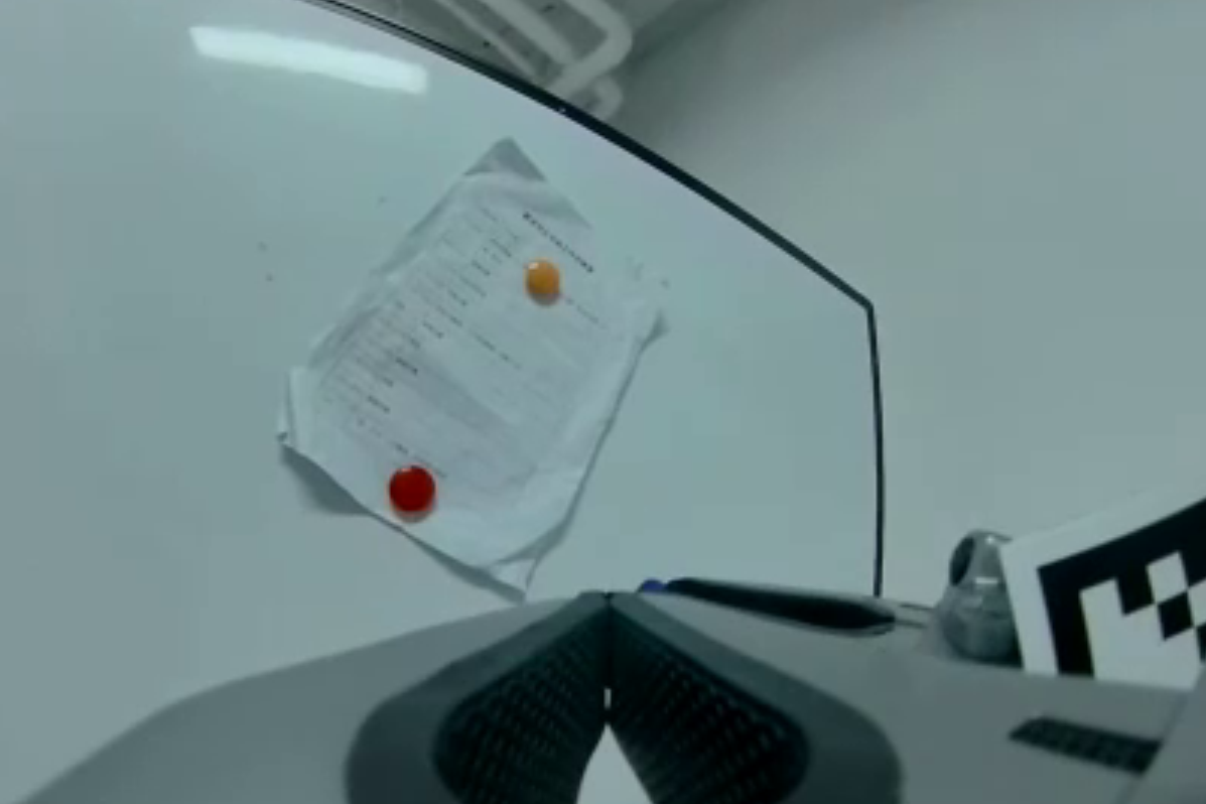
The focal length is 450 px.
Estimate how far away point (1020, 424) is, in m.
0.608
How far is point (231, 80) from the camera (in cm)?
26.4
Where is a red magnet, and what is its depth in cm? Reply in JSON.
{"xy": [409, 491], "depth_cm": 27.3}
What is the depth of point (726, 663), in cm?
7.3
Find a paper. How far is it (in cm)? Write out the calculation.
Position in the image: (445, 367)
Endpoints: (377, 276), (594, 449)
Apparent size = √((594 − 377)² + (449 − 276)²) = 278 px
Physical size ≈ 20.4 cm
Depth = focal length × physical size ÷ apparent size = 450 × 20.4 ÷ 278 = 33.0 cm
